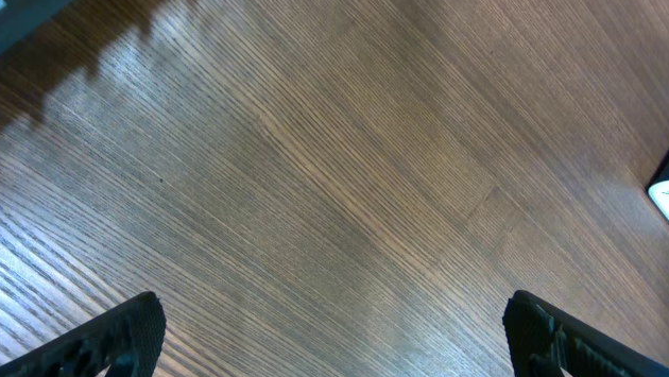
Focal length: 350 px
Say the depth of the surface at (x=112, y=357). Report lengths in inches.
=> About 3in.
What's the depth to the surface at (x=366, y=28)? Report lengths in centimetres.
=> Roughly 24cm.
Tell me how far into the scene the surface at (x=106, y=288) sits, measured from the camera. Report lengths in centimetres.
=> 19cm from the camera.
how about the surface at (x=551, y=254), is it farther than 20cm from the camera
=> Yep
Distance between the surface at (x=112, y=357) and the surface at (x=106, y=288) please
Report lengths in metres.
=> About 0.14m.
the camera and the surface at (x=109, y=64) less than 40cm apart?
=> Yep
